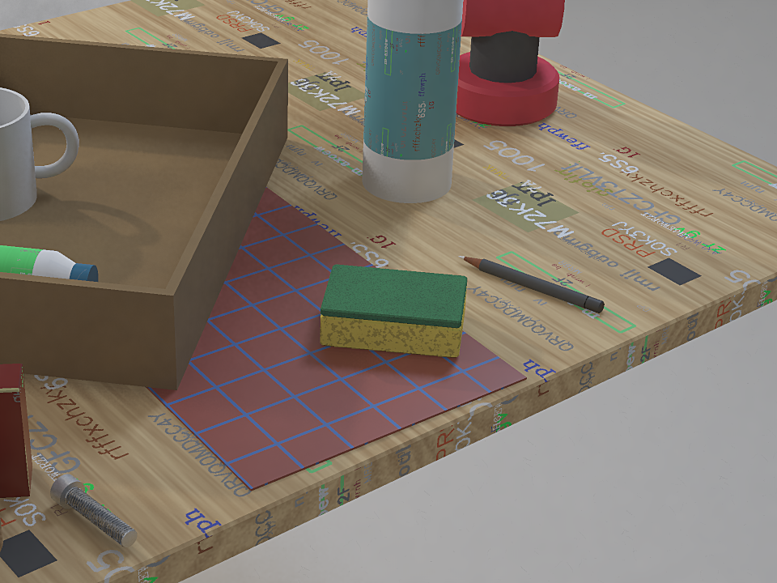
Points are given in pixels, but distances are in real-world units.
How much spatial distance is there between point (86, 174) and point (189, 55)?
5.57 inches

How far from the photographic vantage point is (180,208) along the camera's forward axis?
1292 mm

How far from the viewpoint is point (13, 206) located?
1.265 metres

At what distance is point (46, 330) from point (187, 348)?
9.6cm

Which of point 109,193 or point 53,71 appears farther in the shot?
point 53,71

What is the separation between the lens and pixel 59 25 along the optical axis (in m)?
1.626

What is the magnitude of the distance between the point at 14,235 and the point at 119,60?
0.737 ft

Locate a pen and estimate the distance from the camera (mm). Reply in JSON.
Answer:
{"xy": [537, 284], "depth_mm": 1205}

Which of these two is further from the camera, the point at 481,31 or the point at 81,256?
the point at 481,31

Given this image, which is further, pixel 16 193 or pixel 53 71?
pixel 53 71

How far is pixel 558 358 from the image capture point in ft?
3.717

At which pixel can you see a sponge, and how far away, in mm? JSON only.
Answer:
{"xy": [393, 311], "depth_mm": 1116}

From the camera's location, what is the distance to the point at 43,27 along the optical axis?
1.619 meters

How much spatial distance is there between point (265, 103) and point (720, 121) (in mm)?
2246

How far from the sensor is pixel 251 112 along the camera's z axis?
4.602 feet

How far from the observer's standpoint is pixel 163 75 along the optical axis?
139.6 centimetres

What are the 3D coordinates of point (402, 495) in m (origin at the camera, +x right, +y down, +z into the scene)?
(0.020, 0.290, 2.263)

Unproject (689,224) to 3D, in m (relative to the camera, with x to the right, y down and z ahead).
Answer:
(0.248, -0.055, 1.311)

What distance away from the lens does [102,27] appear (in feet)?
5.329
